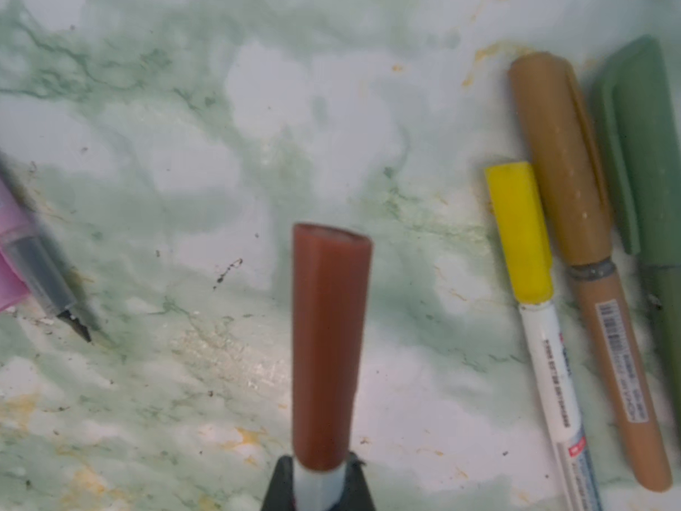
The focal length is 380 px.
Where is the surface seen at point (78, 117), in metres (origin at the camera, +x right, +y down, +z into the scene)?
(-0.087, -0.043, 0.116)

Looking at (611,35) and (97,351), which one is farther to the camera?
(97,351)

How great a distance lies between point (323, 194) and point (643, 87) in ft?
0.289

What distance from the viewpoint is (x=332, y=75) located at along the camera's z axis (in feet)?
0.375

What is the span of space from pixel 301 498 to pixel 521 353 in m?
0.096

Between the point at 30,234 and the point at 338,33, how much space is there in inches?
4.68

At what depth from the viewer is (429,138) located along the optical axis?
0.118 meters

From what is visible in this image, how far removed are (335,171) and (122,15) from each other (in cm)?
7.9

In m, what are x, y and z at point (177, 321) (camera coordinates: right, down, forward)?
(-0.060, 0.023, 0.131)

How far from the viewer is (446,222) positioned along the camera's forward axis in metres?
0.124

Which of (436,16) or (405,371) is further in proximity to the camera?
(405,371)

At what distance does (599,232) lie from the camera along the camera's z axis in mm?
113

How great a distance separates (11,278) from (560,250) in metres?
0.185

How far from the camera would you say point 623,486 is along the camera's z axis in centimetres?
14.5

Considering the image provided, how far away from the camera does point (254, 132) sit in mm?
118

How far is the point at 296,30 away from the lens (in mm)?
112

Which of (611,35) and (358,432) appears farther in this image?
(358,432)

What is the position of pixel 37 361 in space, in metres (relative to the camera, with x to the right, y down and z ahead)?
(-0.119, 0.039, 0.135)

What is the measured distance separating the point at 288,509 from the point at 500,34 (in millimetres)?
126

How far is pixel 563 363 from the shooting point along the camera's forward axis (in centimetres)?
12.3

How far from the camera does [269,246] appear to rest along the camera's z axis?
0.126 meters
